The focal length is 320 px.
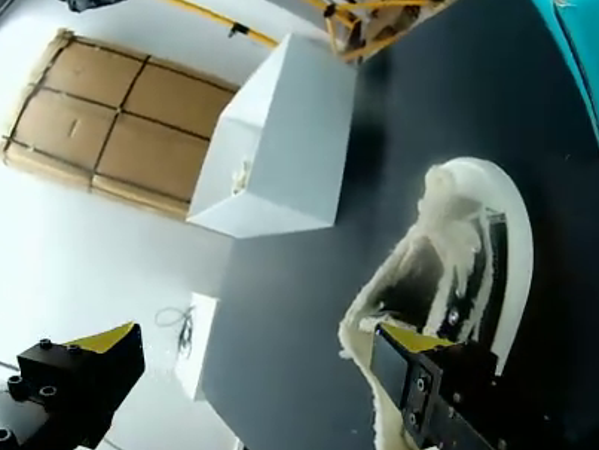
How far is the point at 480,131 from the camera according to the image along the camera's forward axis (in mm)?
269

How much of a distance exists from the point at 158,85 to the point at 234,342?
139.9 cm

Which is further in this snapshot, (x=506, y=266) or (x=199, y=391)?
(x=199, y=391)

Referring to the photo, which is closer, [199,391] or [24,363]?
[24,363]

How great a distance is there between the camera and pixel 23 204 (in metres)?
1.100

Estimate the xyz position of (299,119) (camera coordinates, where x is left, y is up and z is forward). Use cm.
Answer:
(-0.2, 15.0, 43.1)

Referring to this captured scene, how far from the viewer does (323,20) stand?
1.901 meters

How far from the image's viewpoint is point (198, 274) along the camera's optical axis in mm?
1517

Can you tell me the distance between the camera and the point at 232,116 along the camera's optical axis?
75.5 centimetres

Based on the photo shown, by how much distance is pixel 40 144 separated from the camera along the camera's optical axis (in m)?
1.083

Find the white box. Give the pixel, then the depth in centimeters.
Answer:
[283, 143], 41.3 centimeters

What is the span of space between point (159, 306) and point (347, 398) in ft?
4.380

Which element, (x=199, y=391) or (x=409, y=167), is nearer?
(x=409, y=167)

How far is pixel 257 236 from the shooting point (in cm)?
66.7

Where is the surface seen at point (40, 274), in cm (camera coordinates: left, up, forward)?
(122.9, -25.0, 111.9)

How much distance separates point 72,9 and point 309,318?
1723 millimetres

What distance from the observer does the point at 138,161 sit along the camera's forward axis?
132.2 cm

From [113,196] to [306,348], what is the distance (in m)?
1.295
